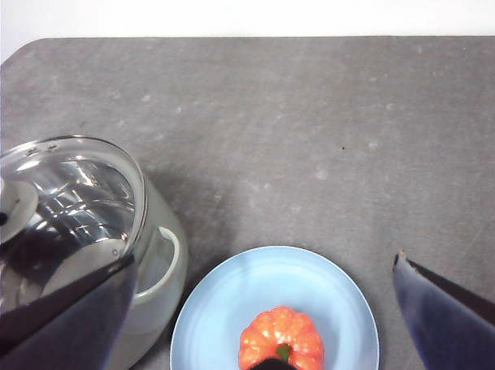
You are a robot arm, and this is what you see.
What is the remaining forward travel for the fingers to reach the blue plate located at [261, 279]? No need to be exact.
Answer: 24 centimeters
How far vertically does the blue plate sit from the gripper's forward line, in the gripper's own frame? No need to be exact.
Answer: down: 17 centimeters
